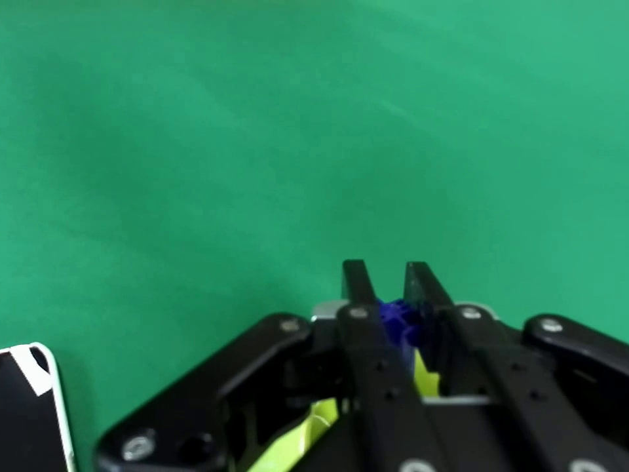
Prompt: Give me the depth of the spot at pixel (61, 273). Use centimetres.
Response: 24.2 cm

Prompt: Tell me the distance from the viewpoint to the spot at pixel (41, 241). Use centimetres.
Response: 24.5 cm

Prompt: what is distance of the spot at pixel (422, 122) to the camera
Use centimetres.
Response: 37.8 cm

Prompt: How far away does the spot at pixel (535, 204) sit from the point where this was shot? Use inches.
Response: 15.0 in

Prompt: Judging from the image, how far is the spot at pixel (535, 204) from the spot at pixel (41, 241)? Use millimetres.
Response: 343 mm

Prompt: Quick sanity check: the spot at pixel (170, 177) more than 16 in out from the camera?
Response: no

